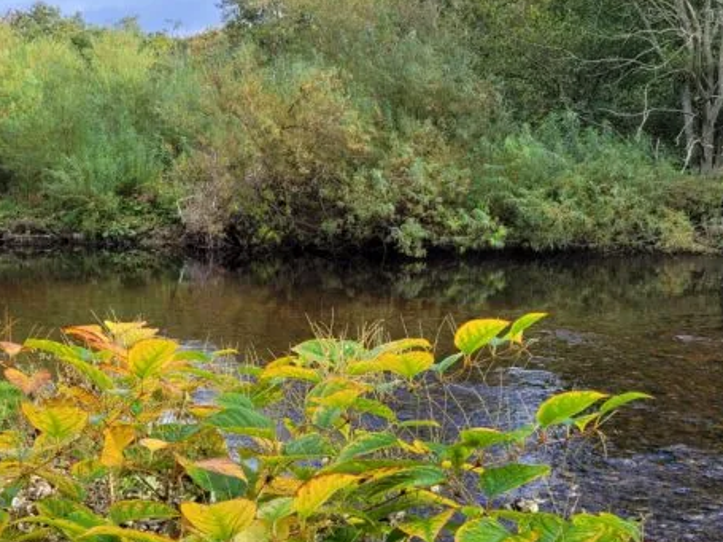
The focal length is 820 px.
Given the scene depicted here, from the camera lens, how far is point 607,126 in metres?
22.8

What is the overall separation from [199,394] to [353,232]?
1448 cm

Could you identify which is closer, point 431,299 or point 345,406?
point 345,406

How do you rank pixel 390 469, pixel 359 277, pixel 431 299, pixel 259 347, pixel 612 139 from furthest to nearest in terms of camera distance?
pixel 612 139, pixel 359 277, pixel 431 299, pixel 259 347, pixel 390 469

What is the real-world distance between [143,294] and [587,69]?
15.7 metres

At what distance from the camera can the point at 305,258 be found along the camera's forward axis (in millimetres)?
20432

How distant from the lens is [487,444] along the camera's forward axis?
3.69ft

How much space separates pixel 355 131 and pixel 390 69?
290cm

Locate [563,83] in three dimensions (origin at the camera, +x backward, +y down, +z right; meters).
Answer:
(-24.85, -5.39, 5.77)

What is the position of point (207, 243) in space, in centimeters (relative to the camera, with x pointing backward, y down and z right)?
(-2145, -72, -409)

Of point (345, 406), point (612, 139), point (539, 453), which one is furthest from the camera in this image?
point (612, 139)

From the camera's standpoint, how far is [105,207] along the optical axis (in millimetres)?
24306

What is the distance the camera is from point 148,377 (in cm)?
129

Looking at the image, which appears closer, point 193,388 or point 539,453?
point 193,388

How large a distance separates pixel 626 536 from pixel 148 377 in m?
0.75

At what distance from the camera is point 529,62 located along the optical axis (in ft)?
81.9

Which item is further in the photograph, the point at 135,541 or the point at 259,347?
the point at 259,347

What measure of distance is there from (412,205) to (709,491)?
13.8 m

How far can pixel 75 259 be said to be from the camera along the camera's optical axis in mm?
20906

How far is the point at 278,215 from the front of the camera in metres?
20.6

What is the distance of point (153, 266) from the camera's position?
767 inches

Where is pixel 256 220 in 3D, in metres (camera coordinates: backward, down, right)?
(-20.53, -1.27, -2.66)

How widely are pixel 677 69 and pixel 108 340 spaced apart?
23606 millimetres
